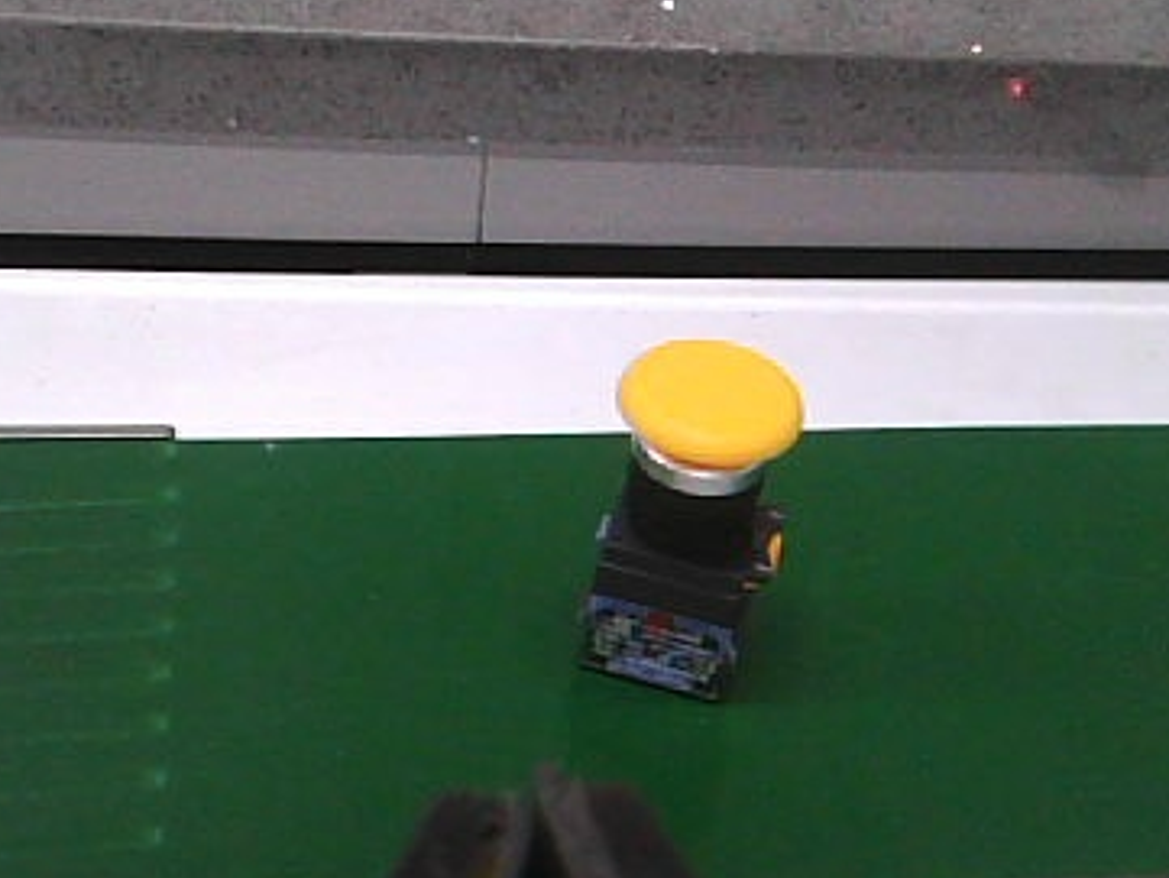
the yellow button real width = 3.6 centimetres
